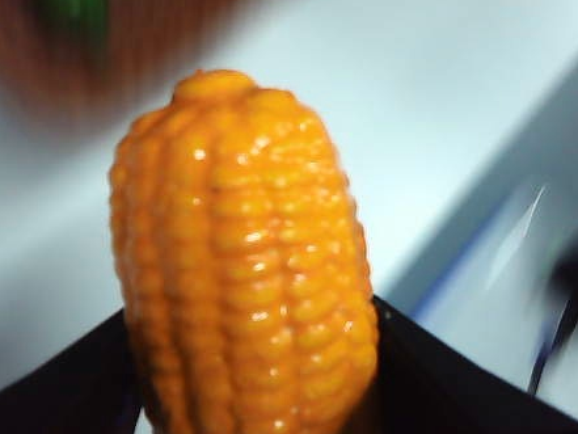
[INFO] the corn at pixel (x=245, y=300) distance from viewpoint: 0.092 m.
